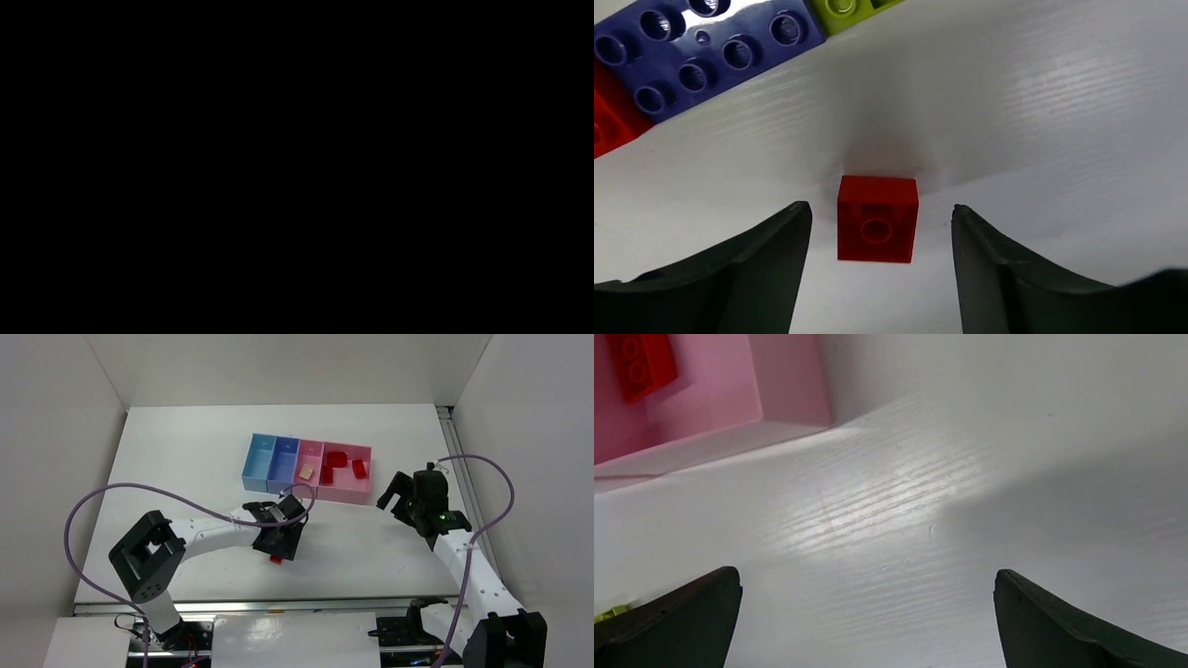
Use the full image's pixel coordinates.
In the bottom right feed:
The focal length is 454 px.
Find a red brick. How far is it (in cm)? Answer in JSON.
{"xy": [637, 346], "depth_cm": 28.6}
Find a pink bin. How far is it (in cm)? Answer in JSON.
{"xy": [781, 351], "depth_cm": 22.5}
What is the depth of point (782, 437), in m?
0.26
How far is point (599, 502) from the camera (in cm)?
35.6
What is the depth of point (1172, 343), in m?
0.20
